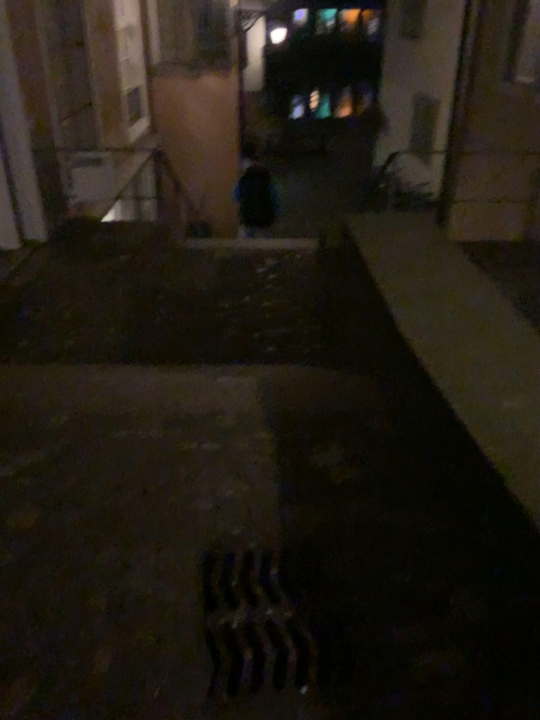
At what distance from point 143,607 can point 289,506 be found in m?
0.56

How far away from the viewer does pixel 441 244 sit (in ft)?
10.1

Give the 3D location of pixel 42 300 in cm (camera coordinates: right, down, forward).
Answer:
(-182, -41, 482)

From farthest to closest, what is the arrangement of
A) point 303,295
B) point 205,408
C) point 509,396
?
point 303,295, point 205,408, point 509,396

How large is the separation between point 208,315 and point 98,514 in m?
2.83

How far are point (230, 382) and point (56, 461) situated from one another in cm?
79

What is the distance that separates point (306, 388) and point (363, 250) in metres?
0.81

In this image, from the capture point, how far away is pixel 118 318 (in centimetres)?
452

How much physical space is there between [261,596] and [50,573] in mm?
592

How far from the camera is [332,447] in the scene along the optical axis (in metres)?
2.19

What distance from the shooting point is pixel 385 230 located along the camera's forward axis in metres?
3.19

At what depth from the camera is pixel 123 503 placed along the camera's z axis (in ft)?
6.31

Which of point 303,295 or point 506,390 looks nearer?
point 506,390

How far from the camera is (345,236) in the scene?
315cm

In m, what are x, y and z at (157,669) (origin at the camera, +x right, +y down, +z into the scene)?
(-0.27, 0.77, 1.45)

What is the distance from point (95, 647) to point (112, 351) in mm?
2767

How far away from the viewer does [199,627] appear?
61.6 inches

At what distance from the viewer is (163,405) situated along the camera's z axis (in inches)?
95.4

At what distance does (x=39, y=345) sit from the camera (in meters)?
4.08

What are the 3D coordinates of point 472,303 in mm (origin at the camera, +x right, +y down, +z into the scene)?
(832, -198, 2447)

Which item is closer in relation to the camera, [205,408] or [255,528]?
[255,528]

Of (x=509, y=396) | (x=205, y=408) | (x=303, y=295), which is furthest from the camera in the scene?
(x=303, y=295)
